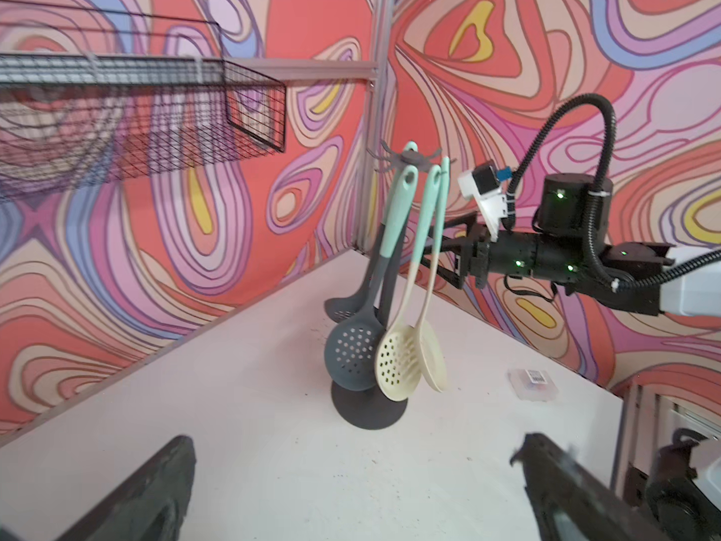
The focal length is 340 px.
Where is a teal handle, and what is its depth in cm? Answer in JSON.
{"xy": [403, 189], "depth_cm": 36.1}
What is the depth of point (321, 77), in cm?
69.6
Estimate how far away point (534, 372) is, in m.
0.66
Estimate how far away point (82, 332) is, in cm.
55.0
